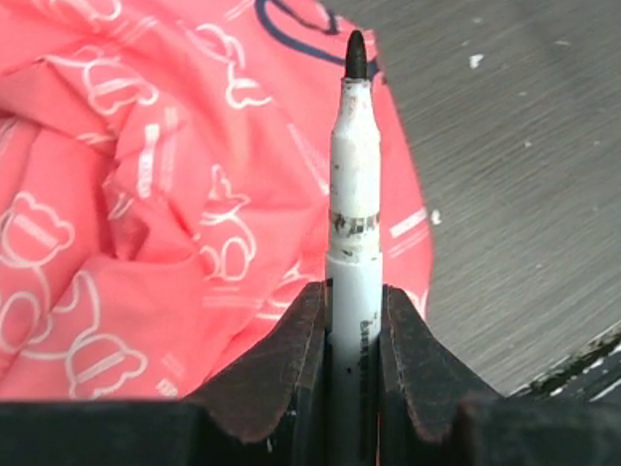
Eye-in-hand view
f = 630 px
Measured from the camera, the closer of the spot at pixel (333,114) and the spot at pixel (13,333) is the spot at pixel (13,333).
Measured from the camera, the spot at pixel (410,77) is 386 mm away.
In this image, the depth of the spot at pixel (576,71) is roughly 402 mm.
